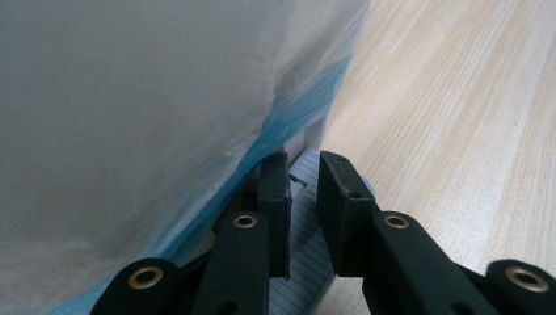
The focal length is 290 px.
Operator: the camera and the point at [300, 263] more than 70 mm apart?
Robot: yes
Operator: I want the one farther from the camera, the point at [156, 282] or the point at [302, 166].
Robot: point at [302, 166]
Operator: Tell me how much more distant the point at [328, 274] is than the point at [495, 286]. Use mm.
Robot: 37
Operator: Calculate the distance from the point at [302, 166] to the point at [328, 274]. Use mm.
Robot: 41
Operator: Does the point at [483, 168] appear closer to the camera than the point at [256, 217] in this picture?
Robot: no
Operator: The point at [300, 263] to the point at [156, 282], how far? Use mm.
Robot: 46
